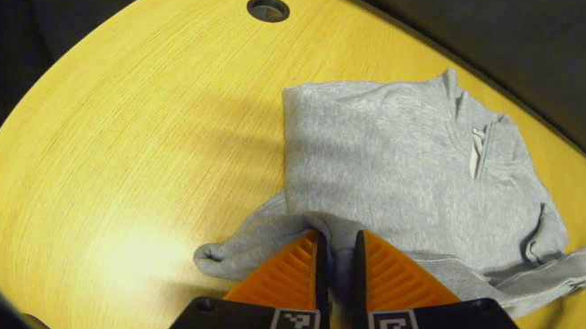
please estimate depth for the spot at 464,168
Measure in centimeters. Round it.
26
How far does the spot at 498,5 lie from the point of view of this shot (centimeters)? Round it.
24
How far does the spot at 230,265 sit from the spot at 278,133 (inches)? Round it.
5
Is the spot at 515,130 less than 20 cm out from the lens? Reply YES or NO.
NO
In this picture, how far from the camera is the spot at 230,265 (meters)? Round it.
0.16
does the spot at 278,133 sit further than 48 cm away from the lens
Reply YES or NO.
NO
